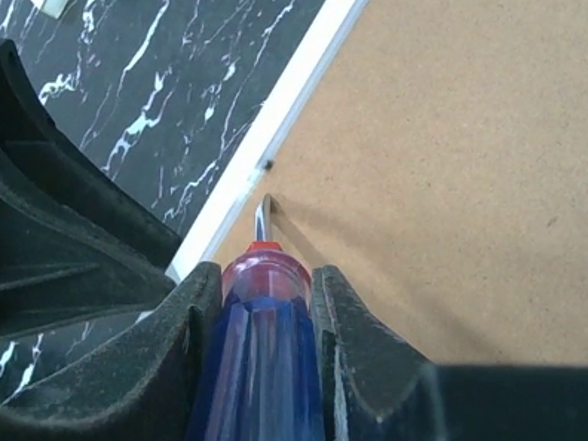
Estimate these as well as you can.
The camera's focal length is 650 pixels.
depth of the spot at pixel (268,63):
29.1 cm.
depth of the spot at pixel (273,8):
29.7 cm.
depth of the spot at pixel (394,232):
20.9 cm.
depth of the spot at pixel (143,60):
37.3 cm.
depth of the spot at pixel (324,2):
27.4 cm.
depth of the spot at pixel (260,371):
11.6 cm.
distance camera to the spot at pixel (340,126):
23.7 cm.
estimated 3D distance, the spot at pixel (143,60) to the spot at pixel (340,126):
18.2 cm.
